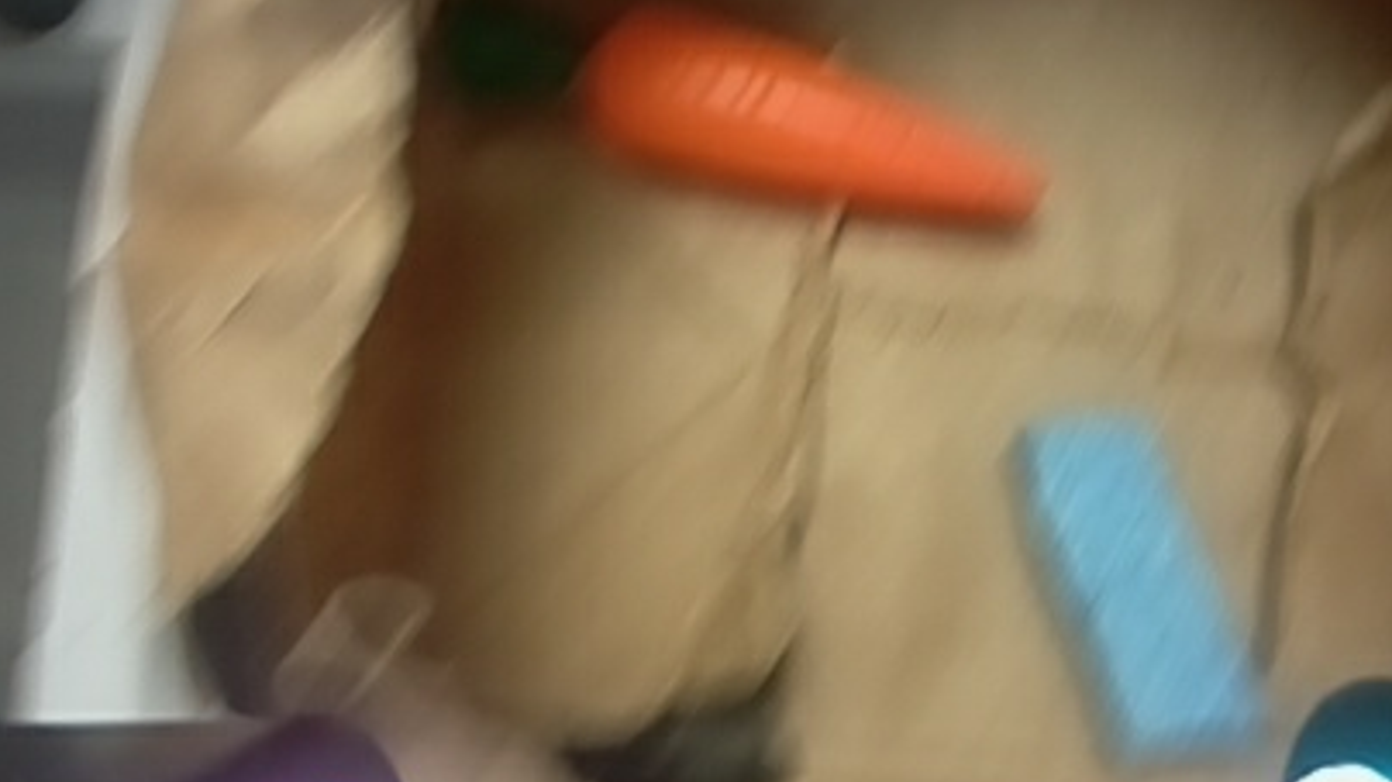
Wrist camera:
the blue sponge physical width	30 mm
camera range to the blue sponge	224 mm
